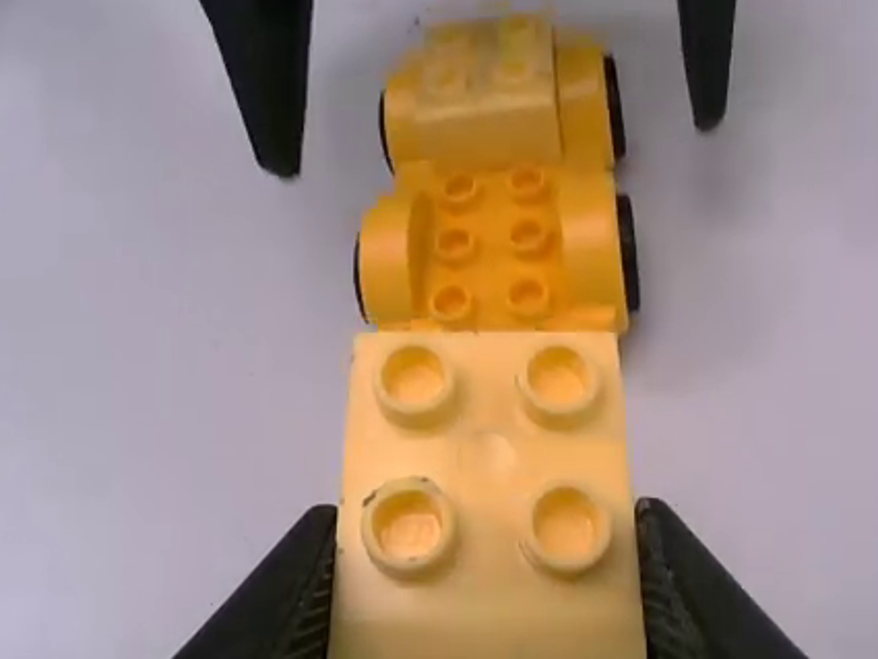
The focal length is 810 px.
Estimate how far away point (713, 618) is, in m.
0.065
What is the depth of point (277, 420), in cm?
18.8
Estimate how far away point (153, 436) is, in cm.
19.3
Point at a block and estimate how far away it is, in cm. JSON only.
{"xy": [488, 604], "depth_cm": 8.0}
